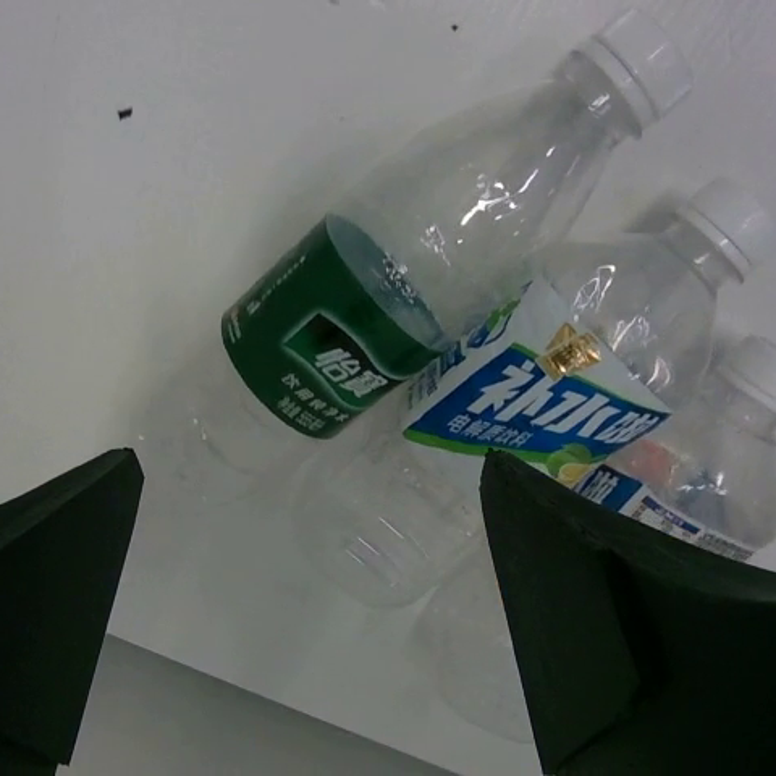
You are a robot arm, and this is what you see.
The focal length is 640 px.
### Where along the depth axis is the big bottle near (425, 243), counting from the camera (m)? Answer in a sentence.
The big bottle near (425, 243) appears at a camera distance of 0.241 m.

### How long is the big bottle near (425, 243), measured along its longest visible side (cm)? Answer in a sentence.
At its longest, the big bottle near (425, 243) measures roughly 25.8 cm.

